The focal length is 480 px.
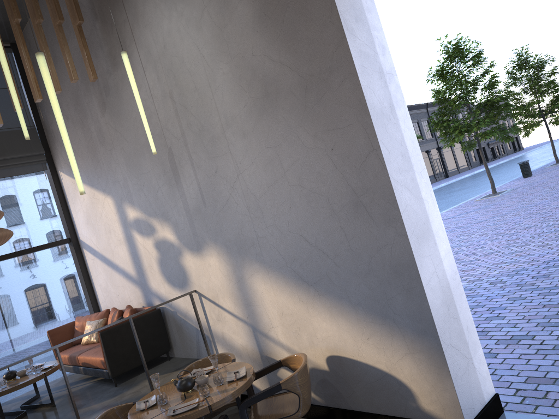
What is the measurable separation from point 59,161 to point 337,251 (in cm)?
567

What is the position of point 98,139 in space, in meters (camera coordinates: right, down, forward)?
(-2.46, -0.96, 6.59)

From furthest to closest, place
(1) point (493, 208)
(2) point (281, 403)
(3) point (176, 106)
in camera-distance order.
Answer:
(1) point (493, 208) → (3) point (176, 106) → (2) point (281, 403)

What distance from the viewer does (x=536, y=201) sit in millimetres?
14430

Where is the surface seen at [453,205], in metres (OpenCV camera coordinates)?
(7.89, -0.19, 21.90)

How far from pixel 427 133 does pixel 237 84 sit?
47.7m

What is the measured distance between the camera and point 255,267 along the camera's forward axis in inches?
186

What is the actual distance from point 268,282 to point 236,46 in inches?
85.8

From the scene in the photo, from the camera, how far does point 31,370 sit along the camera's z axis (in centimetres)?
619

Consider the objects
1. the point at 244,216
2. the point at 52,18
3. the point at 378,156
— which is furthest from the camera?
the point at 52,18

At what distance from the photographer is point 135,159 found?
5.98m

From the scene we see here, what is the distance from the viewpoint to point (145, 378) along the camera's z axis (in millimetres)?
5809

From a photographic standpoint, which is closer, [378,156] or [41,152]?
[378,156]

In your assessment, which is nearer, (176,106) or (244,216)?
(244,216)

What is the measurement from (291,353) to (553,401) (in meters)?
2.20

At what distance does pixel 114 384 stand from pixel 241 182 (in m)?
3.23

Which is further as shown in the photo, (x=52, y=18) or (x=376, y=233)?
(x=52, y=18)

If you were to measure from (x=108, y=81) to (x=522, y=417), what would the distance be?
5.59 m

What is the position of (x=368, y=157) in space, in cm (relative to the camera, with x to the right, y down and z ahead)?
(64, -38, 350)

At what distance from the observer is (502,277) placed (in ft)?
24.9

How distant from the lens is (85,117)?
673 centimetres

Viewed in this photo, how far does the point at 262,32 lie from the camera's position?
397 cm

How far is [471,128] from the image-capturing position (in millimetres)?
18400
